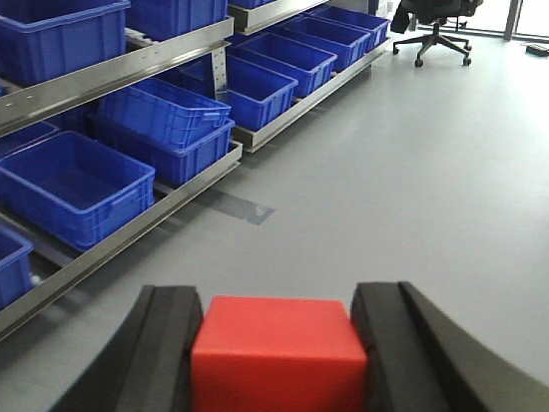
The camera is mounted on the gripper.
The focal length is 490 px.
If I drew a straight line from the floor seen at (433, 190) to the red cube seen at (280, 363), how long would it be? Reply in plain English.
Looks like 219 cm.
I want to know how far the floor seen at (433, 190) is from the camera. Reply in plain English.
217 cm.
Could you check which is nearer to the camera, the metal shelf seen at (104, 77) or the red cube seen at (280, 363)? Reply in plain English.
Looks like the red cube.
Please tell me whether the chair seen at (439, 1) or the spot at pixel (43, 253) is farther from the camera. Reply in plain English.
My answer is the chair seen at (439, 1).
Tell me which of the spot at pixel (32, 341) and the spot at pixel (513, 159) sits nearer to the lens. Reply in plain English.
The spot at pixel (32, 341), it seems.
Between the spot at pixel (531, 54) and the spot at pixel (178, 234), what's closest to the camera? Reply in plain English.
I'd say the spot at pixel (178, 234).
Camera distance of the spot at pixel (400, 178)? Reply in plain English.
It's about 227 cm away.
